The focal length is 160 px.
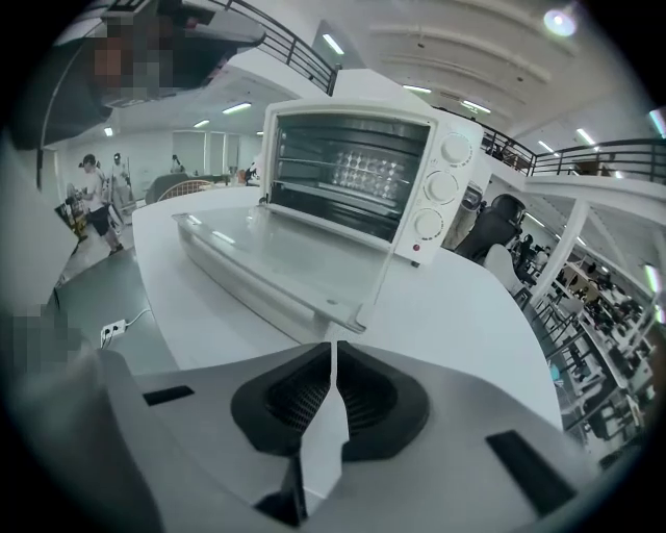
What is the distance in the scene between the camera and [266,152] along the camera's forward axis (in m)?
0.311

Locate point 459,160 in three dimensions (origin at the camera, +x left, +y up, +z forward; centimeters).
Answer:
(-18.4, 15.4, 16.9)

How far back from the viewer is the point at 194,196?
536mm

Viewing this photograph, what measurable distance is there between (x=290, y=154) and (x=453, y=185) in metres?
0.377

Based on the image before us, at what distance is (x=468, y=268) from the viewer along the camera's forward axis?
0.386 meters

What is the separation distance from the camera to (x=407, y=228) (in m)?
0.254

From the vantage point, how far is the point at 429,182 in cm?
20.5

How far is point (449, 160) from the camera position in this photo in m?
0.176

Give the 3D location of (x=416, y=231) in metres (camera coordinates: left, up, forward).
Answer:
(-0.142, 0.059, 0.248)

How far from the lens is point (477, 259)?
40.02 inches

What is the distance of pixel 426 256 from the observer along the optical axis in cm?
26.7

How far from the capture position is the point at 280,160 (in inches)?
13.72

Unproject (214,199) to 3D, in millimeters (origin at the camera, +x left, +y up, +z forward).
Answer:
(507, 284, 548)
